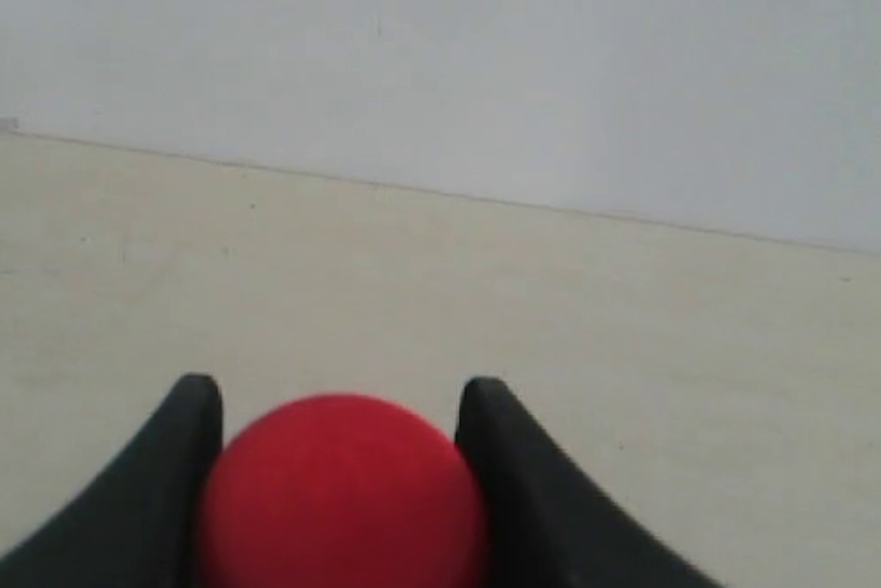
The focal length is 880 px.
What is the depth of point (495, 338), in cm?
42.9
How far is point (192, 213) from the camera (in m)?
0.483
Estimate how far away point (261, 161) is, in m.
0.508
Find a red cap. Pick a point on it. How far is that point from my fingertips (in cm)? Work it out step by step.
Where the fingertips would meet: pixel (346, 440), depth ≈ 12.0 cm
Red cap: pixel (340, 538), depth ≈ 8.9 cm
Forward = object depth - fingertip depth = 8.9 - 12.0 = -3.1 cm
Right of the fingertips ≈ -0.1 cm
Down from the fingertips ≈ 0.2 cm
Distance = sqrt(forward^2 + right^2 + down^2) = sqrt((-3.1)^2 + (-0.1)^2 + 0.2^2) = 3.1 cm
